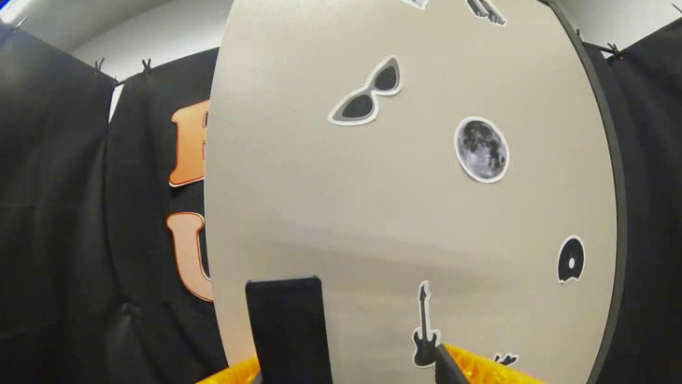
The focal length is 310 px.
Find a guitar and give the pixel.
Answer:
(424, 327)

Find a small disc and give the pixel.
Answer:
[570, 259]

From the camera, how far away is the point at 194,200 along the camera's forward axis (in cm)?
79.7

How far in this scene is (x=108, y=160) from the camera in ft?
2.781

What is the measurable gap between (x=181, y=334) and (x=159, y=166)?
0.599 m

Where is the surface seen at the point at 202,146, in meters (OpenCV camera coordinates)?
(-0.404, -0.161, 0.823)

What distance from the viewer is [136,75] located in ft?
3.130

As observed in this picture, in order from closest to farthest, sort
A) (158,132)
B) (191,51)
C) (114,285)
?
(114,285) → (158,132) → (191,51)

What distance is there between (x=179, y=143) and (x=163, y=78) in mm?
371

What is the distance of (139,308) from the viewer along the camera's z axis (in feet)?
2.448

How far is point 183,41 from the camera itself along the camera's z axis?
1090mm

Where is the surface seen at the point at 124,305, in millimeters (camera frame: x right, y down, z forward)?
(-704, 381, 732)

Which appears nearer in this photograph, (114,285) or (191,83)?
(114,285)

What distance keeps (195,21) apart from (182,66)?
493 millimetres

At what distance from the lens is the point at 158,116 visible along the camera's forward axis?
881 millimetres

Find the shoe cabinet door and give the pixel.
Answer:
(412,184)

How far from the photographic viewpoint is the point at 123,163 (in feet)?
2.795

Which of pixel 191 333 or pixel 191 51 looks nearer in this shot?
pixel 191 333

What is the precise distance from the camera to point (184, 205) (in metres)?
0.801

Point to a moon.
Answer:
(481, 149)

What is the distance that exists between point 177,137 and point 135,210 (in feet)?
0.963
